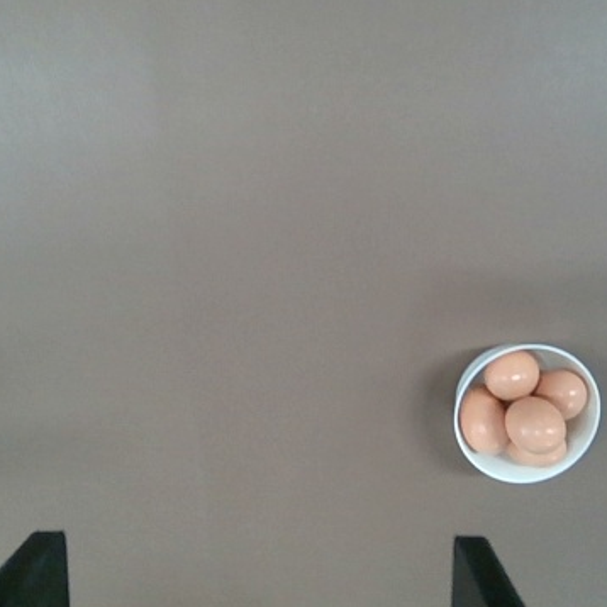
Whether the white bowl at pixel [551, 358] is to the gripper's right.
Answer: Yep.
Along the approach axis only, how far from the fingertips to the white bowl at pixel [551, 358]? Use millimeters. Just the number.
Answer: 378
